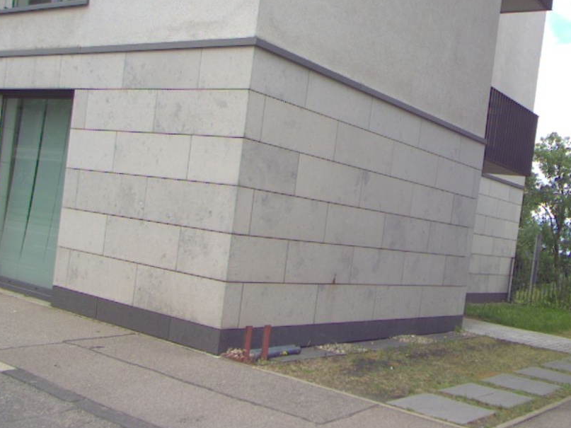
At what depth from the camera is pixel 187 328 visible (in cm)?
793

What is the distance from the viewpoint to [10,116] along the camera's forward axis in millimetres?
11324

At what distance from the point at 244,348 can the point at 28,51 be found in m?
5.54

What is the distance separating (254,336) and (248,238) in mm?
1037

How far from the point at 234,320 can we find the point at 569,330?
909 centimetres

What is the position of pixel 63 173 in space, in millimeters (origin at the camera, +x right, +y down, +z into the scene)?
(-3138, -544, 10571)

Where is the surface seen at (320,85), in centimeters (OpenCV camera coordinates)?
(44, -148, 850)

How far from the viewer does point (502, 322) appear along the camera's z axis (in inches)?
537

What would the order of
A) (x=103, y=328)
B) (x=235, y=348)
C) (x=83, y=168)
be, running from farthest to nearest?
(x=83, y=168), (x=103, y=328), (x=235, y=348)

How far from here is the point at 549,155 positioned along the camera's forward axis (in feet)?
205

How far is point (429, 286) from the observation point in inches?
434

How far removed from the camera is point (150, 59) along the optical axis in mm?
8728

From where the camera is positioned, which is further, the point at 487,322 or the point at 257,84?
the point at 487,322

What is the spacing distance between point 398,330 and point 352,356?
7.38ft

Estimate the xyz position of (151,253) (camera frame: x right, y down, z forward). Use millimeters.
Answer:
(-1551, 458, 8464)

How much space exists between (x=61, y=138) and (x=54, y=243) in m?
1.46

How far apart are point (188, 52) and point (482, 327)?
24.1ft

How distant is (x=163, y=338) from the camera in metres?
8.05

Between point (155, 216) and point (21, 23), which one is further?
point (21, 23)

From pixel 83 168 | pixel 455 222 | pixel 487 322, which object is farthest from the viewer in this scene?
pixel 487 322

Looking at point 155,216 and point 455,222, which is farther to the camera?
point 455,222

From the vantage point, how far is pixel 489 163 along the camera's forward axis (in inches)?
526

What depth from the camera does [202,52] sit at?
8143 millimetres
